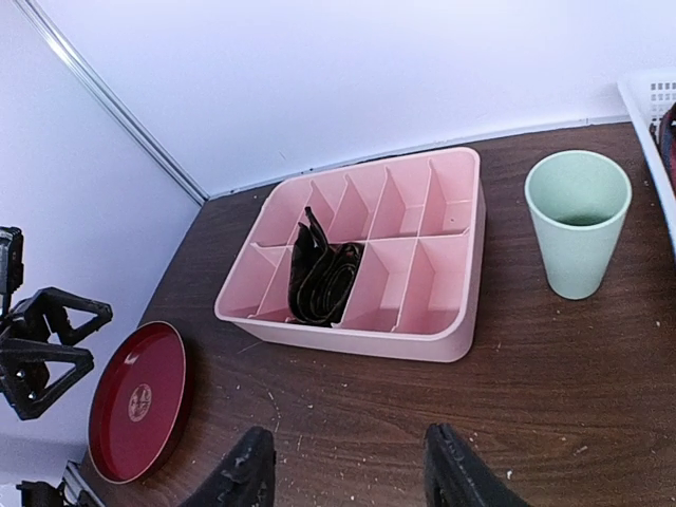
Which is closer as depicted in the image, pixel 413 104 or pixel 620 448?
pixel 620 448

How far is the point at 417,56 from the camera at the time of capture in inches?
18.33

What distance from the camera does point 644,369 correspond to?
0.748 feet

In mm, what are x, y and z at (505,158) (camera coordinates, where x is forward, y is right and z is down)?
(462, 230, -130)

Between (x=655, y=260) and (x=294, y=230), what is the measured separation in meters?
0.474

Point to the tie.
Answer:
(325, 277)

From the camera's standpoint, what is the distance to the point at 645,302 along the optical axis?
0.259 metres

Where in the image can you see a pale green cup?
(578,222)

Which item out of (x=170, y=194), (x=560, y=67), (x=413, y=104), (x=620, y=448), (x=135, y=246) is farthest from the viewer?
(x=170, y=194)

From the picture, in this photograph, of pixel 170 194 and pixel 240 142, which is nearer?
pixel 240 142

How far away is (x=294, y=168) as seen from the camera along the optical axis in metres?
0.729

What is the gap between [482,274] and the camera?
0.377 m

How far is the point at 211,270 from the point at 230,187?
279 millimetres

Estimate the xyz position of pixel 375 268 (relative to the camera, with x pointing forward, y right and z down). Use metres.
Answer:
(0.393, 0.036, 0.019)

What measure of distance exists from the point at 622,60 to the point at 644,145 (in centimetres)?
22.8

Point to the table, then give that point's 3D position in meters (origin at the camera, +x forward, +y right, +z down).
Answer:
(348,475), at (0.308, 0.005, 0.222)

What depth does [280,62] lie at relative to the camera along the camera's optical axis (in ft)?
1.753

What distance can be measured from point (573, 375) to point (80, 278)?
0.837 m

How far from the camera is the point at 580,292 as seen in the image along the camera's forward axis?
288 mm

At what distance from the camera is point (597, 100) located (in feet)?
1.349
